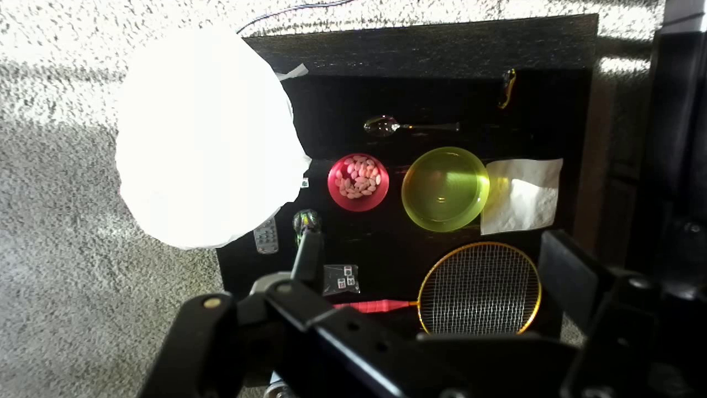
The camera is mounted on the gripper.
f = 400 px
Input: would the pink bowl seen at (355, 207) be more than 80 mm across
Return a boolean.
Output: true
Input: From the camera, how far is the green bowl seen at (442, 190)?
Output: 857 mm
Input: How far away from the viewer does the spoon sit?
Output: 815 mm
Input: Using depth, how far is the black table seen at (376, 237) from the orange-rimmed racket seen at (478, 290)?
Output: 278 mm
